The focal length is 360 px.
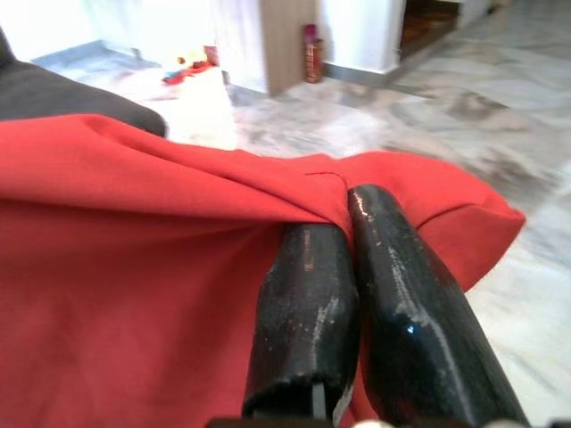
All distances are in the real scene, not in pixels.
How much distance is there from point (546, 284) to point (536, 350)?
0.194 meters

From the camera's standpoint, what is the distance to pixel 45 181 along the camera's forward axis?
0.074 metres

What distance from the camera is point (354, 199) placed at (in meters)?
0.080

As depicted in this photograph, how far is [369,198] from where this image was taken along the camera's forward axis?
0.079 m

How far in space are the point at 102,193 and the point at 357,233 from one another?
0.171 ft

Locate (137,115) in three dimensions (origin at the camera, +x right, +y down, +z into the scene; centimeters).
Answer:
(-30.1, -19.2, 74.0)

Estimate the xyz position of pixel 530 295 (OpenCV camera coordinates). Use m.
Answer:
(0.606, 0.213, 0.890)

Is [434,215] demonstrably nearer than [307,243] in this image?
No

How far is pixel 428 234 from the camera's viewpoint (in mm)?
91

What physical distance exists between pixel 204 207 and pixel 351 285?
0.107 feet

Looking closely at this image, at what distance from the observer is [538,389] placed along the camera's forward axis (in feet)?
2.455

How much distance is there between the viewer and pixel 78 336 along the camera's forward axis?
0.382ft

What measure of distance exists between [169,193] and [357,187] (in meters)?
0.042

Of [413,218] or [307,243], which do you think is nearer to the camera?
[307,243]

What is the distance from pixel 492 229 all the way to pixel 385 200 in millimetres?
35

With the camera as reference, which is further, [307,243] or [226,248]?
[226,248]

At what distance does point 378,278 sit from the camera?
0.061 m

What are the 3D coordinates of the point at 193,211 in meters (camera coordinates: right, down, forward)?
(-0.019, 0.000, 0.074)

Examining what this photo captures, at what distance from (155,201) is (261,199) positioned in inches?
0.85

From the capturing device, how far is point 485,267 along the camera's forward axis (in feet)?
0.320

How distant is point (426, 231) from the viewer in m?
0.091
